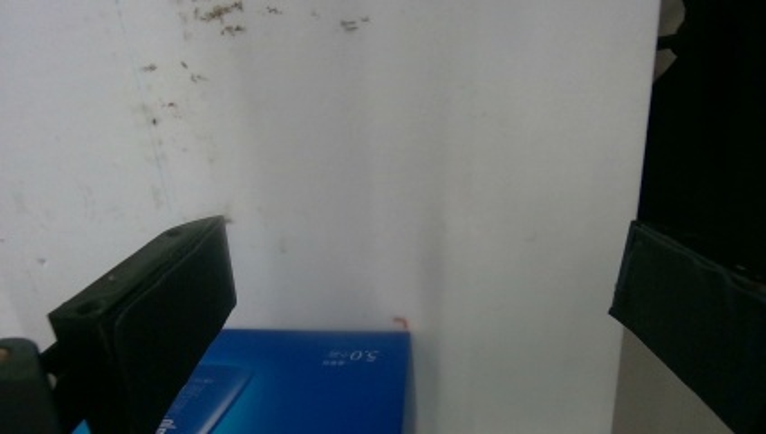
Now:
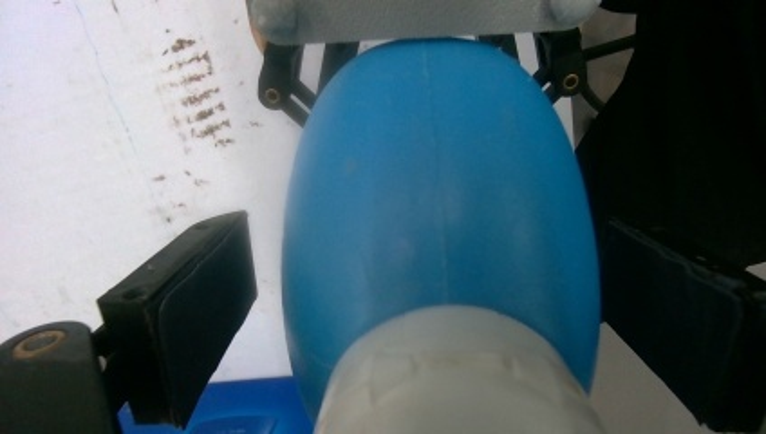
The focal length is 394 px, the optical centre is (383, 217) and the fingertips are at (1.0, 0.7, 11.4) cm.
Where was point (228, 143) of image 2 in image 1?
[237, 32]
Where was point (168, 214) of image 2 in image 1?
[155, 114]
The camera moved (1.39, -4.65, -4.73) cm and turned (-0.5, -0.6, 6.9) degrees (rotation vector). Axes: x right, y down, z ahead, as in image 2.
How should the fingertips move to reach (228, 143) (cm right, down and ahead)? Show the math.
Match in image 1: (237, 32)
Lens distortion: small
Corrected for the turn = (237, 32) rotated by (0.5, 0.6, -6.9) degrees = (220, 47)
Parallax in y = 47 - 143 = -96 px
Pixels from centre = 47 - 217 = -170 px
Depth = (focal length × move down - pixels from centre × move ahead) / parallax = (394 × (-4.65) - (-170) × (-4.73)) / (-96) = (-1832.1 - 804.1) / (-96) = -2636.2 / (-96) = 27.5 cm
Right of the camera = (x - centre x) × depth / focal length = (228 - 383) × 27.5 / 394 = -10.8 cm
Down from the camera = (y - centre y) × depth / focal length = (143 - 217) × 27.5 / 394 = -5.2 cm
Offset = (right, down, depth) - fingertips = (-10.8, -5.2, 27.5) - (1.0, 0.7, 11.4) = (-11.8, -5.9, 16.1) cm
Would the fingertips close on that exact spot? no
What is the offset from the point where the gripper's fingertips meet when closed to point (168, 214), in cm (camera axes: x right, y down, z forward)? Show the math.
Match in image 1: (155, 114)
Lens distortion: small
Corrected for the turn = (155, 114) rotated by (0.5, 0.6, -6.9) degrees = (149, 139)
Parallax in y = 139 - 214 = -75 px
Pixels from centre = 139 - 217 = -78 px
Depth = (focal length × move down - pixels from centre × move ahead) / parallax = (394 × (-4.65) - (-78) × (-4.73)) / (-75) = (-1832.1 - 368.94) / (-75) = -2201.04 / (-75) = 29.3 cm
Right of the camera = (x - centre x) × depth / focal length = (168 - 383) × 29.3 / 394 = -16.0 cm
Down from the camera = (y - centre y) × depth / focal length = (214 - 217) × 29.3 / 394 = -0.2 cm
Offset = (right, down, depth) - fingertips = (-16.0, -0.2, 29.3) - (1.0, 0.7, 11.4) = (-17.0, -0.9, 17.9) cm
Would the fingertips close on that exact spot? no
